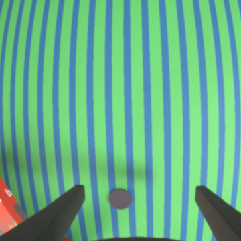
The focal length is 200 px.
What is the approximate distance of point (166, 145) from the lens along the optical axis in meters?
0.181

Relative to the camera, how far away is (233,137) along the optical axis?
173mm

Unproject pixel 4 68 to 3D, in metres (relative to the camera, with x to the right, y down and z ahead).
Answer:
(-0.132, -0.058, 0.197)

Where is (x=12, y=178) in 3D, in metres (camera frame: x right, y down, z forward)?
(-0.122, 0.064, 0.200)

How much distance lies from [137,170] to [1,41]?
208 millimetres

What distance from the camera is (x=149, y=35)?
7.04 inches

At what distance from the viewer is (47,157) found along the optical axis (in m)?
0.194

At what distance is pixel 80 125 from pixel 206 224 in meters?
0.164

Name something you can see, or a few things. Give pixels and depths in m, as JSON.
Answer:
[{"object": "coin", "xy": [120, 199], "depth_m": 0.185}]

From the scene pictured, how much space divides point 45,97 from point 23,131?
43 millimetres

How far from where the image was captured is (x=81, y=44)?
18.6cm

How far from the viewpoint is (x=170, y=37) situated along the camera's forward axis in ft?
0.580

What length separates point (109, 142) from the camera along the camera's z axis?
0.186m

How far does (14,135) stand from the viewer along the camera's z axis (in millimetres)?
198
